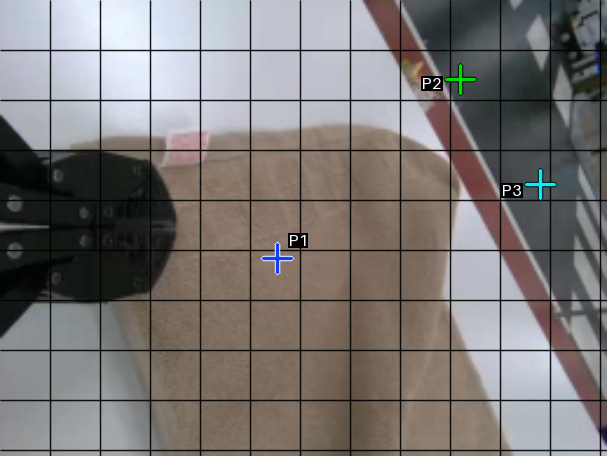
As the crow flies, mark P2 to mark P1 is 327.6 cm.
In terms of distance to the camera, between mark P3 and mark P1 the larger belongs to mark P3.
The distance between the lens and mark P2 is 304.2 cm.
